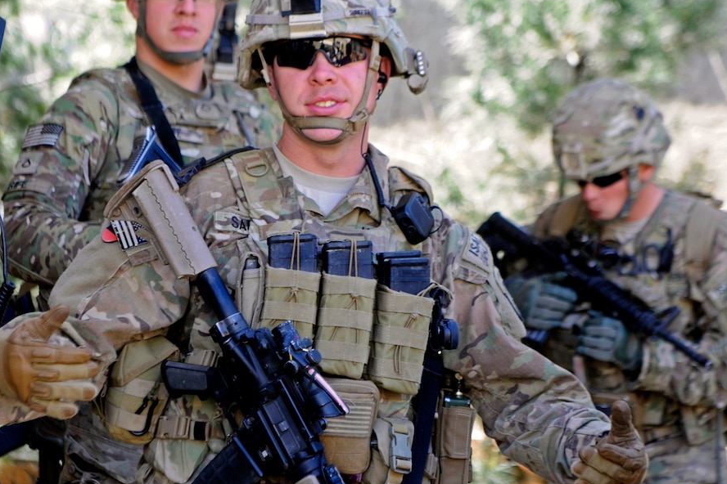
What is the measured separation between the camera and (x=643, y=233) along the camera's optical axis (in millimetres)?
8958

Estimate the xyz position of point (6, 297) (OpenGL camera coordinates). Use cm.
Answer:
(-122, -19, -693)

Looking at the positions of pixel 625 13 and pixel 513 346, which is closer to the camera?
pixel 513 346

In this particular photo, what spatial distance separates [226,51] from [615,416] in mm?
5336

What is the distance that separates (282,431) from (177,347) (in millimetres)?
561

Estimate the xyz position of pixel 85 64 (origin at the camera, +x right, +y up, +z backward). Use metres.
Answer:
(-1.87, 1.19, -13.61)

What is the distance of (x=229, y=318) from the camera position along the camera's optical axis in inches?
201

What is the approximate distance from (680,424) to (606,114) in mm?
1453

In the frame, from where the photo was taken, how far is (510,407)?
229 inches

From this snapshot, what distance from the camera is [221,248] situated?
218 inches

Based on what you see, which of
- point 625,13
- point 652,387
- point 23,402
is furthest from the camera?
point 625,13

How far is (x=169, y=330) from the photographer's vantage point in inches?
219

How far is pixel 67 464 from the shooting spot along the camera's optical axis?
25.3 feet

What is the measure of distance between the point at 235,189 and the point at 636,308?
3327 millimetres

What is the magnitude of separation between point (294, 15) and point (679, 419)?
3.58m

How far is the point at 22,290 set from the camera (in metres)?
8.50

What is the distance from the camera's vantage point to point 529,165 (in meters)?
16.1

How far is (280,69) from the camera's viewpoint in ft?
19.8

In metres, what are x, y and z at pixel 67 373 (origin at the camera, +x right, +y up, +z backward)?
(-0.68, -0.30, -4.62)

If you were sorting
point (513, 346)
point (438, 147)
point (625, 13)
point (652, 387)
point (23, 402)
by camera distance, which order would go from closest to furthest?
1. point (23, 402)
2. point (513, 346)
3. point (652, 387)
4. point (625, 13)
5. point (438, 147)

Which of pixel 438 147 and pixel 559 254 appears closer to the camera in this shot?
pixel 559 254

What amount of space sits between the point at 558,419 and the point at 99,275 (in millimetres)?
1326

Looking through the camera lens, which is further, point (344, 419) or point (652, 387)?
point (652, 387)
